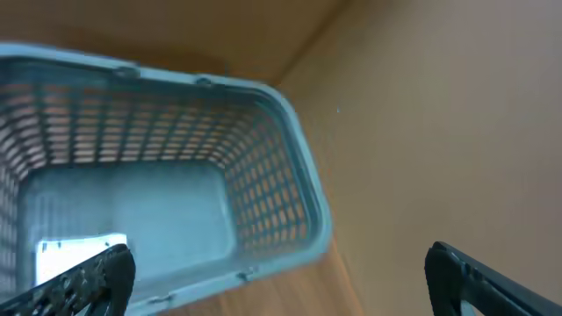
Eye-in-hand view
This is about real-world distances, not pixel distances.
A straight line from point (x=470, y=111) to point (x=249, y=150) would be 42.1 cm long.
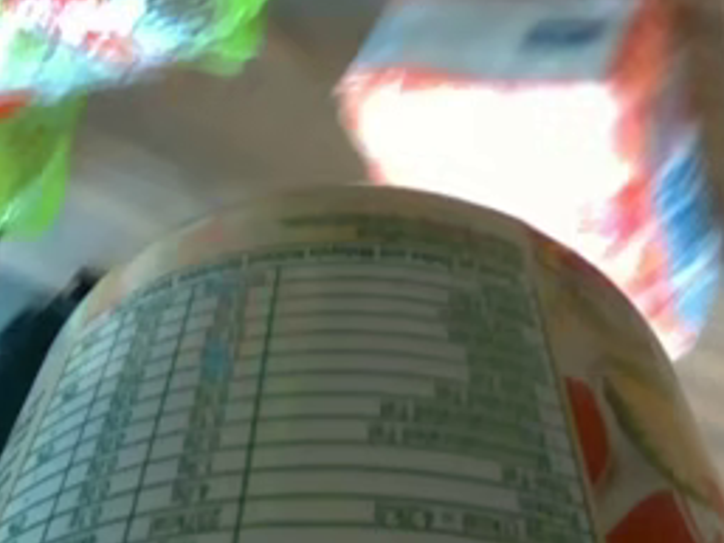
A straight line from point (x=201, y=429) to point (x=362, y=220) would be 2.8 cm long.
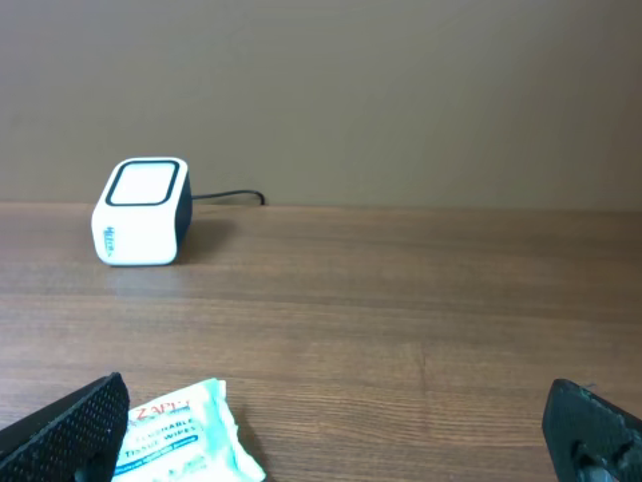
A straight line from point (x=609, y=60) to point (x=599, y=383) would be 40.7 cm long.
